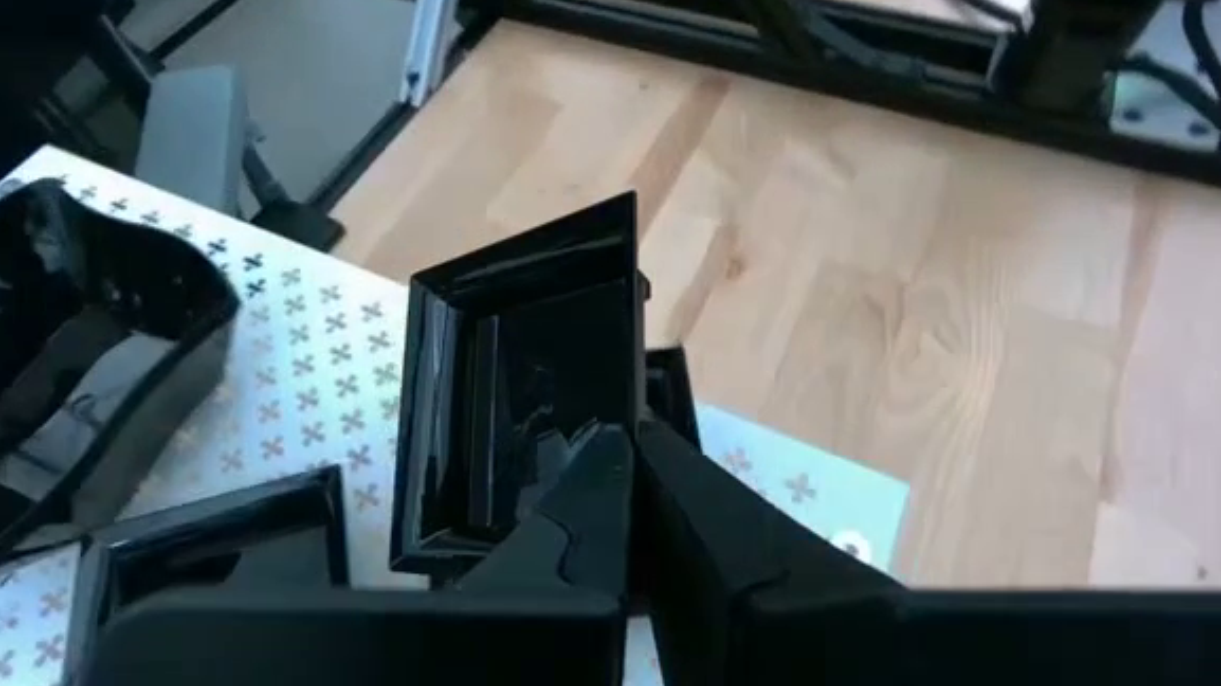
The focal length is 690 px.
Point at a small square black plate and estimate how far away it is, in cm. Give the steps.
Pixel: (250, 540)
Edge pixels: (73, 607), (342, 516)
Span in the image = √((342 − 73)² + (607 − 516)²) = 284 px
Actual span ≈ 6.5 cm
Depth = focal length × actual span ÷ span in the image = 690 × 6.5 ÷ 284 = 15.8 cm
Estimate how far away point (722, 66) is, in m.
0.455
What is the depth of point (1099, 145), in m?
0.376
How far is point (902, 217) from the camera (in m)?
0.375
